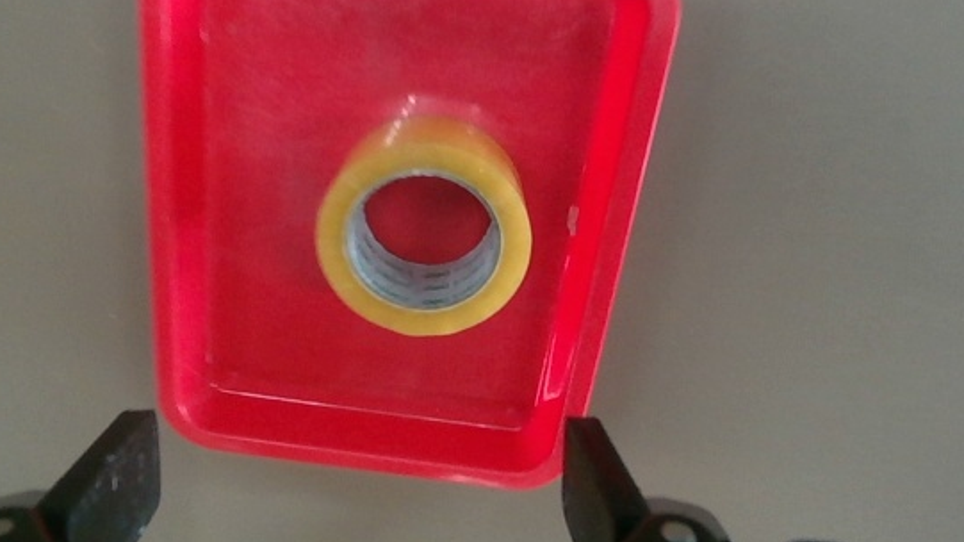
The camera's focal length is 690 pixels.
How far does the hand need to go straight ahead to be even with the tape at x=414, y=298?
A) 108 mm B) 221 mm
B
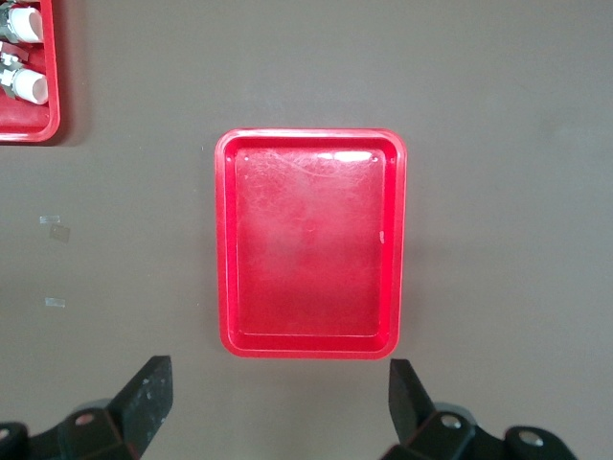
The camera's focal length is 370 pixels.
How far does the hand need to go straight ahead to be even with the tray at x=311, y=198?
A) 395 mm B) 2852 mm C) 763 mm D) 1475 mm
A
